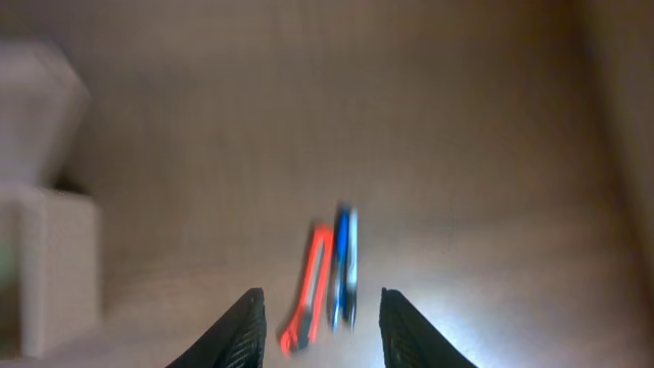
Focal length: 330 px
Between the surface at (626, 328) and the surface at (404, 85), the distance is 44.6cm.
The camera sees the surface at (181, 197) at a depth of 37.0cm.
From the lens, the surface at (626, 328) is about 44.6cm away.
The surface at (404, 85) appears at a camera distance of 42.7cm.
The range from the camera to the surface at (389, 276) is 39.9cm.
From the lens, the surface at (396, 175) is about 41.3cm away.
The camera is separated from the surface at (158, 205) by 36.6cm.
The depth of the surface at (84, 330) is 32.2cm.
